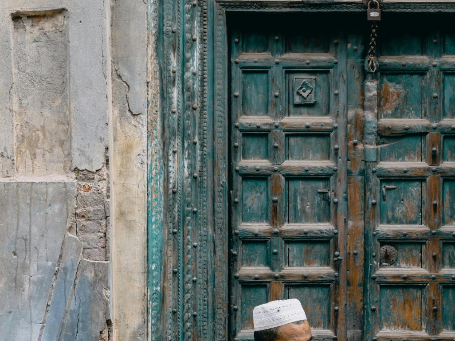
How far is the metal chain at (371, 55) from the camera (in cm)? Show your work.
Edges: (372, 23), (372, 73)
True span ≈ 25.7 cm
Apparent span = 73 − 23 = 50 px
Focal length ≈ 1000 px
Distance from the camera = focal length × true span ÷ apparent span = 1000 × 25.7 ÷ 50 = 514.0 cm
